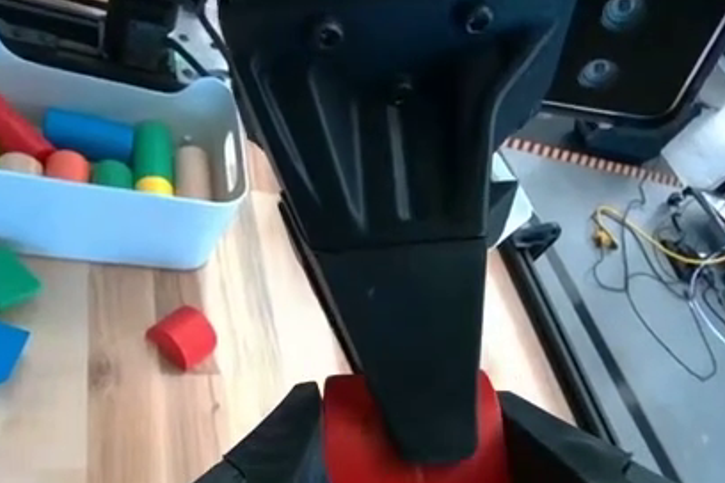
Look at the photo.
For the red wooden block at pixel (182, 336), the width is 37 millimeters.
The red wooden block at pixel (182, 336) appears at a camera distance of 379 millimeters.
